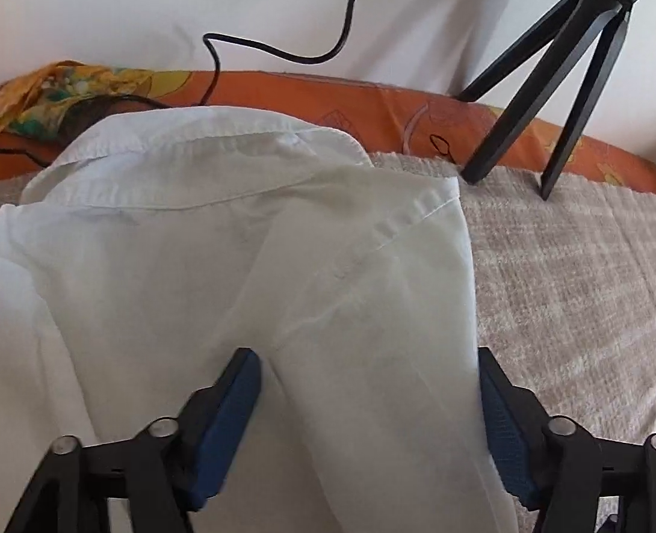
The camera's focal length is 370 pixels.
<question>Distance of the orange sheet near (371,103) from camera < 4.9 inches?</question>
<answer>no</answer>
<question>is the tripod near (574,35) nearer to camera compared to the point at (145,406)</question>
<answer>no</answer>
<question>Please tell me the depth of the point at (616,311) as seen from the camera. A rough figure will do.</question>
<answer>Maybe 8 inches.</answer>
<question>How far into the scene is the white shirt near (227,242), counting from the camera? A rough figure will do.</question>
<answer>Around 6 inches.</answer>
